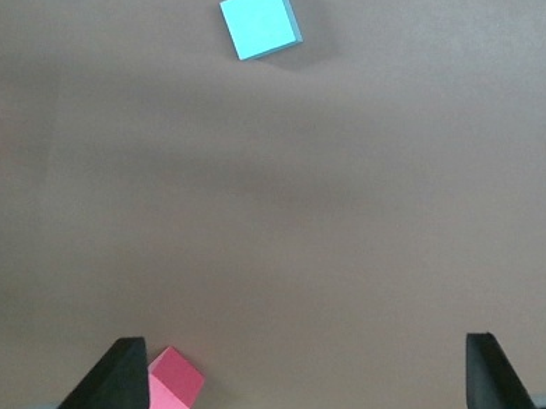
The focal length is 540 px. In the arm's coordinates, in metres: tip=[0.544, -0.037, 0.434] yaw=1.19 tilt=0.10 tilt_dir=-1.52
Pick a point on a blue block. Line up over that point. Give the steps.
Blue block: pixel (261, 23)
Where the gripper would land: (368, 135)
Gap right in the image ≈ -0.099 m
Gap up in the image ≈ 0.120 m
Image right, in the arm's axes = (cos(yaw), sin(yaw)) = (cos(1.19), sin(1.19)) = (0.372, 0.928)
Image up, in the arm's axes = (-sin(yaw), cos(yaw)) = (-0.928, 0.372)
Move = gap right * image right + gap up * image up = -0.099 * (0.372, 0.928) + 0.120 * (-0.928, 0.372) = (-0.148, -0.047) m
Goal = tip + move = (0.544, -0.037) + (-0.148, -0.047) = (0.396, -0.084) m
Length of the move = sqrt((-0.148)^2 + (-0.047)^2) = 0.155 m
Lined up already (within 0.02 m)? 0.155 >= 0.02, so no
